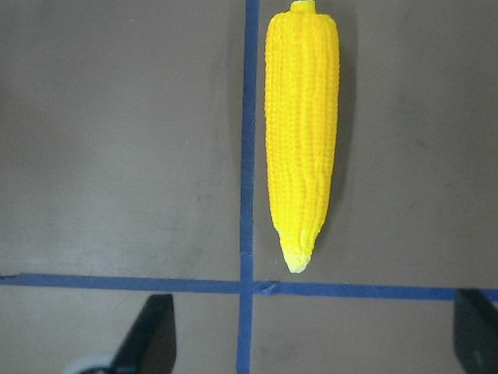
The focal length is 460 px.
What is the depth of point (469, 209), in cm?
34.6
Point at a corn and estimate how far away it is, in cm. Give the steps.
Location: (302, 41)
Opposite edges: (299, 272), (303, 1)
Apparent span = sqrt((303 - 299)**2 + (272 - 1)**2) = 271 px
Real span ~ 18.8 cm
Distance = focal length * real span / apparent span = 460 * 18.8 / 271 = 31.9 cm
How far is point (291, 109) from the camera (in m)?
0.304
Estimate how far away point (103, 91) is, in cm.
34.8
